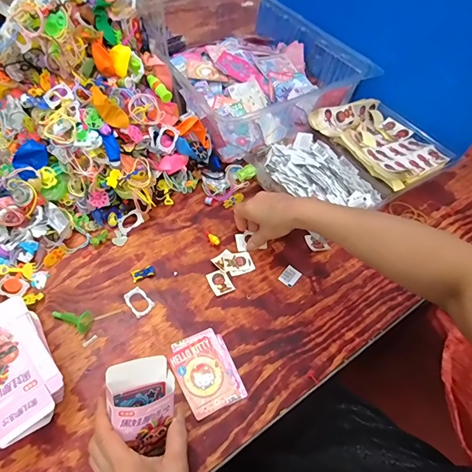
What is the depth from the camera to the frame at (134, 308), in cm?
52.3
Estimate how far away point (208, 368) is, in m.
0.472
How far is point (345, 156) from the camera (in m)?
0.606
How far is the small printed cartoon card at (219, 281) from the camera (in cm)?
54.3
